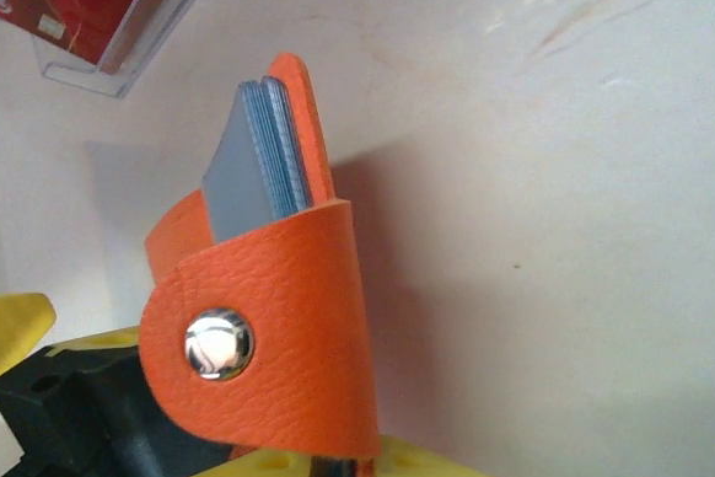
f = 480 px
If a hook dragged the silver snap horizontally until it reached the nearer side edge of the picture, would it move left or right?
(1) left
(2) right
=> 1
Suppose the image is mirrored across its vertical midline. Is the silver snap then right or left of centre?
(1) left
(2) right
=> 2
